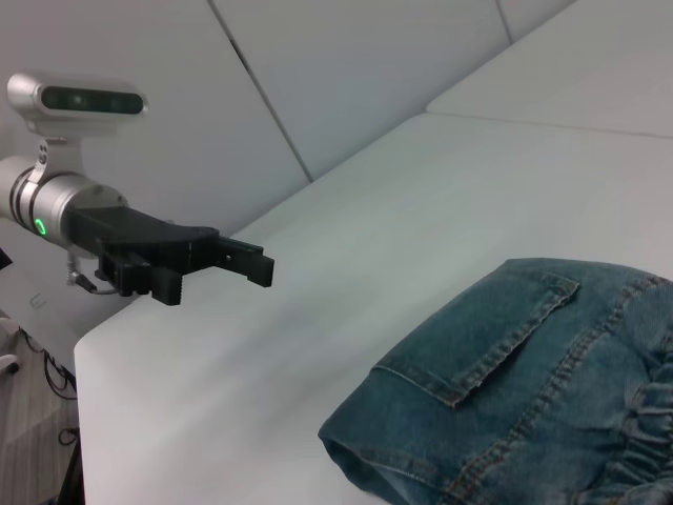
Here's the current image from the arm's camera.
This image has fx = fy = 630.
Say the depth of pixel x=447, y=133.
[A] 85.1 centimeters
[B] 164.6 centimeters
[A] 85.1 centimeters
What is the range offset of pixel x=114, y=144 behind pixel x=202, y=399?
[A] 21.3 centimeters
[B] 41.9 centimeters
[A] 21.3 centimeters
Tell me the distance from the viewpoint to pixel x=378, y=21.
[A] 88.6 centimeters
[B] 164.2 centimeters
[A] 88.6 centimeters
